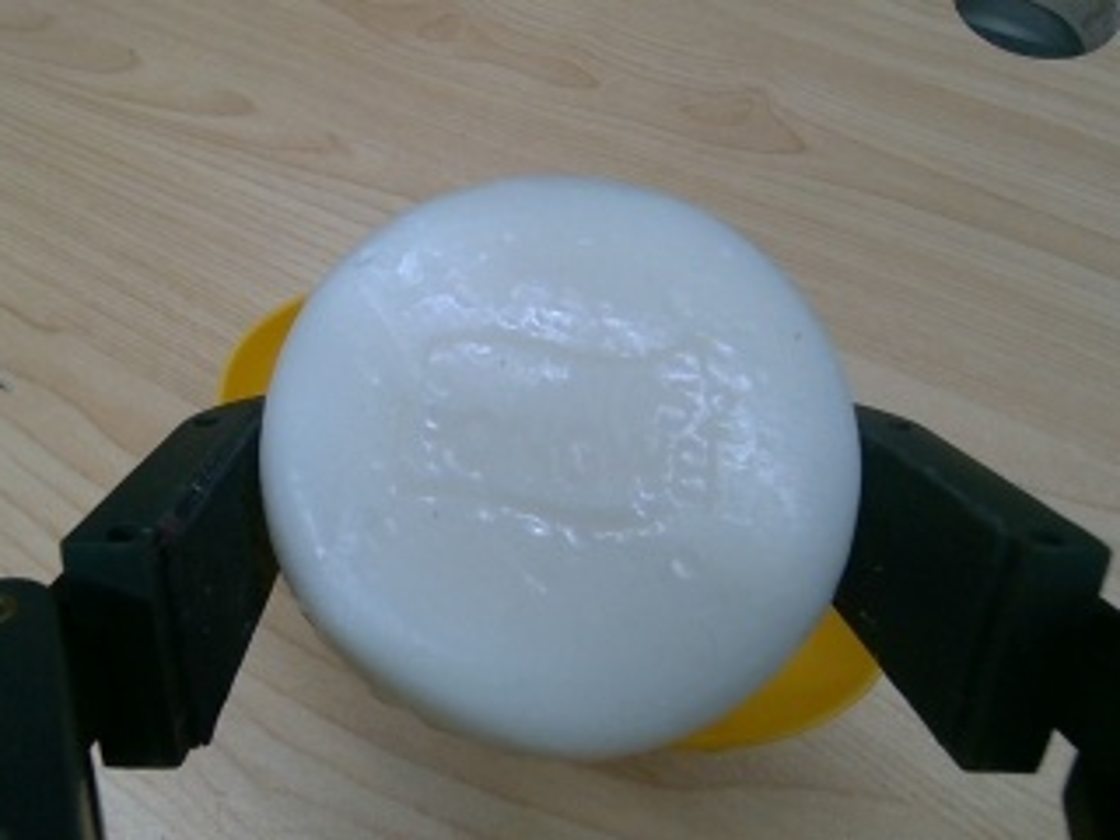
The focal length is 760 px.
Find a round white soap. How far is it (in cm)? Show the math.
Pixel: (565, 453)
Edges: (270, 391), (847, 535)
Apparent size = √((847 - 270)² + (535 - 391)²) = 595 px
Physical size ≈ 6.0 cm
Depth = focal length · physical size / apparent size = 760 · 6.0 / 595 = 7.7 cm
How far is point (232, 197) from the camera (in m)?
0.237
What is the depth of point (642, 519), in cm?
7.3
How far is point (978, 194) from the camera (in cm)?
22.0
